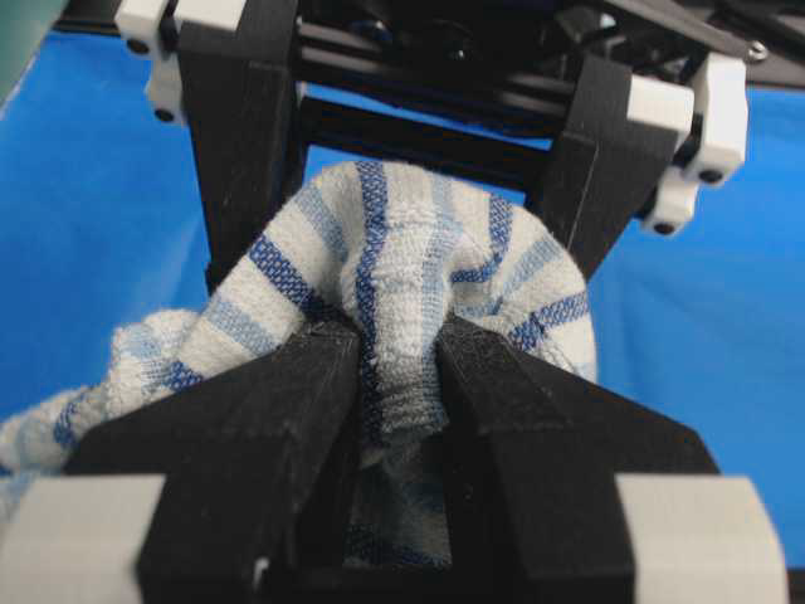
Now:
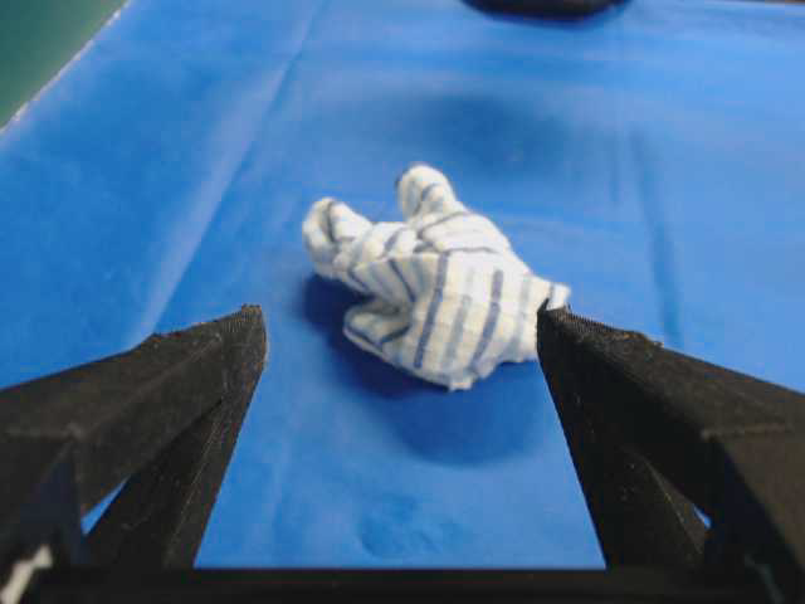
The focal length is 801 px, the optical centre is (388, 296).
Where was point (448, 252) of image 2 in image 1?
out of view
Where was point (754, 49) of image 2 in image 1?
[773, 164]
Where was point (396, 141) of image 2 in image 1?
hidden
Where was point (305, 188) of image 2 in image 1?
hidden
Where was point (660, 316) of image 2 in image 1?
out of view
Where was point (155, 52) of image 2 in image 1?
[28, 203]
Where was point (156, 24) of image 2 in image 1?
[31, 151]
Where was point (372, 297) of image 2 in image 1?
out of view
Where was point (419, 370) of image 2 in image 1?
out of view
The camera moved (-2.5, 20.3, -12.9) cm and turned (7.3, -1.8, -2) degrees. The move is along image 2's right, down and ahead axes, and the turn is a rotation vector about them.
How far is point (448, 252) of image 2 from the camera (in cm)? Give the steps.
Same point in image 1: out of view, so can't triangulate
Depth by eye ~ 40.0 cm
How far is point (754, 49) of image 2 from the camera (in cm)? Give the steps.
Same point in image 1: (773, 164)
Lens distortion: small
Corrected for the turn = (773, 164) rotated by (-7.3, 1.8, 2) degrees = (802, 280)
Parallax in y = 280 - 49 = 231 px
Pixels from centre = 280 - 296 = -16 px
Depth = (focal length * move down - pixels from centre * move ahead) / parallax = (801 * 20.3 - (-16) * (-12.9)) / 231 = (16260.3 - 206.4) / 231 = 16053.9 / 231 = 69.5 cm
